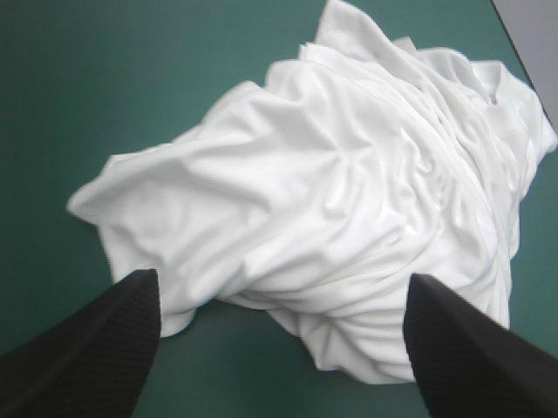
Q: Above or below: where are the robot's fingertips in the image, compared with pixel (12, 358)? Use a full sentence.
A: The robot's fingertips appear above pixel (12, 358) in the image.
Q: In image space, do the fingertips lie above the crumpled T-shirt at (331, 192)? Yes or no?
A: No.
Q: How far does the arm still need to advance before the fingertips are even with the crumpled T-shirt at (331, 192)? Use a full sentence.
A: The forward offset of the crumpled T-shirt at (331, 192) from the gripper's fingertips along the gripper's axis is 12.0 cm.
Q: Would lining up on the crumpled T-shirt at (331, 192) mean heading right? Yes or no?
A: Yes.
